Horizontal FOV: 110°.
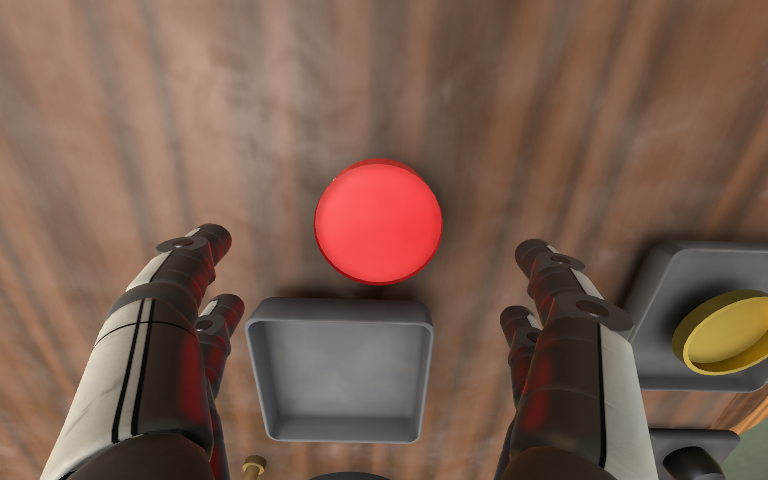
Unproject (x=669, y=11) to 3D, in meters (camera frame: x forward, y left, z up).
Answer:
(0.140, -0.146, 0.117)

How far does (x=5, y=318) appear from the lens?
21.5cm

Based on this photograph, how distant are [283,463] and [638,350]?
0.349 m

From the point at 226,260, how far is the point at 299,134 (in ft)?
0.344

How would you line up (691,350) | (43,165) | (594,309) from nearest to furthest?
(594,309)
(43,165)
(691,350)

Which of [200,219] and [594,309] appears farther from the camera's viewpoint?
[200,219]

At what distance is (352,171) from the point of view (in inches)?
5.81

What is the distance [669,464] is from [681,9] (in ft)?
1.242

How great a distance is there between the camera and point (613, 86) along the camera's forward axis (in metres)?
0.153

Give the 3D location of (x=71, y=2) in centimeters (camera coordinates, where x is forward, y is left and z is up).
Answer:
(13.8, 15.8, 12.0)

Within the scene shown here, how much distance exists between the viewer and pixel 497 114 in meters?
0.159

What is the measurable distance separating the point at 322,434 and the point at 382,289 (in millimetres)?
127

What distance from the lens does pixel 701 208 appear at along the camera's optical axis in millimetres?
181

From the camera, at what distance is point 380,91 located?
0.505 feet

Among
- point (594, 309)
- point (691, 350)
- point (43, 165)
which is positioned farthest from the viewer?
point (691, 350)

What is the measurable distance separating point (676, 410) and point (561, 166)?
0.280m

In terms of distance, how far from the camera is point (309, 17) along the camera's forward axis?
14.1 cm

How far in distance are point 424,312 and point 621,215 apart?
0.147 meters

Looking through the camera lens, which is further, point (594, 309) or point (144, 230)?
point (144, 230)

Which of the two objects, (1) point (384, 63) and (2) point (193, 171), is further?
(2) point (193, 171)

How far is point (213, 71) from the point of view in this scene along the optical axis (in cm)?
15.0

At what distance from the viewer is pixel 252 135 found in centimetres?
16.3

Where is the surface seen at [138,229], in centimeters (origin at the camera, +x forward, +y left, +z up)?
(18.6, 16.7, 0.7)
